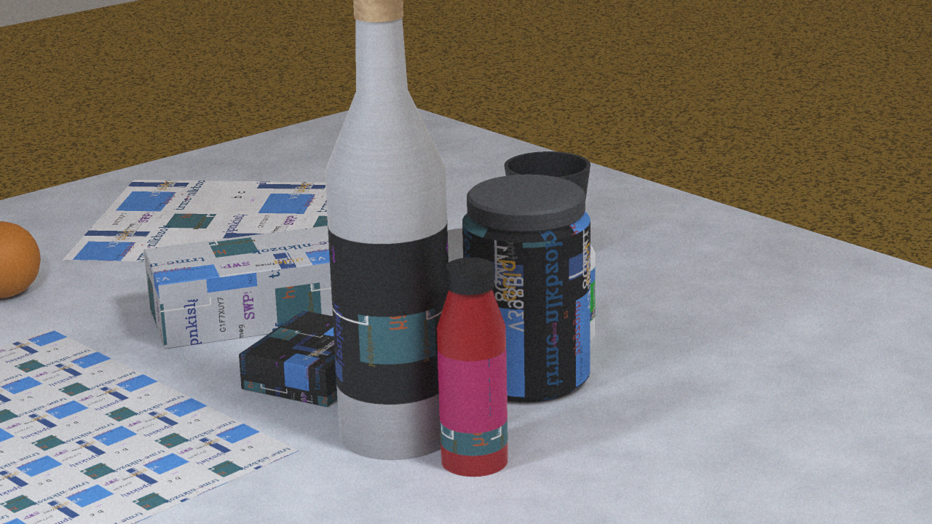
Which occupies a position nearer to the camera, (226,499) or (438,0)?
(226,499)

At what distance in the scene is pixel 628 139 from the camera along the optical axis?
4.71 metres

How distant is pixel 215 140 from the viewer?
15.719 ft

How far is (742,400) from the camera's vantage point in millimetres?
1222

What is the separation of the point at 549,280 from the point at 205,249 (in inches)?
12.37

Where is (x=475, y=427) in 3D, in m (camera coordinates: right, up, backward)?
(0.006, -0.104, -1.116)

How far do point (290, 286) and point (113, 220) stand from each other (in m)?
0.32

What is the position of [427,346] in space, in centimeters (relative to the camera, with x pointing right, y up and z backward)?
(-2.4, -5.4, -113.2)

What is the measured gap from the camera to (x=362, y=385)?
113.8 cm

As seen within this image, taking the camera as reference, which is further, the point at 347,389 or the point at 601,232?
the point at 601,232

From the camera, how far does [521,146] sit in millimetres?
1766

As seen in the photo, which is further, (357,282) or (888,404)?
(888,404)

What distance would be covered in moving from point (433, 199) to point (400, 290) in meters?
0.06

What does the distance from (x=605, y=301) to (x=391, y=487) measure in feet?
1.09

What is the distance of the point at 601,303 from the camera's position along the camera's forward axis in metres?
1.39

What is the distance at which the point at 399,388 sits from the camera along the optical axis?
1.13 meters

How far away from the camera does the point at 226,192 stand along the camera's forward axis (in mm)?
1656

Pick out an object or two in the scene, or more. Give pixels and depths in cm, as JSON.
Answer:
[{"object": "bottle", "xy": [386, 252], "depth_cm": 110.0}, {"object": "jar", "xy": [536, 278], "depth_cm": 118.8}]
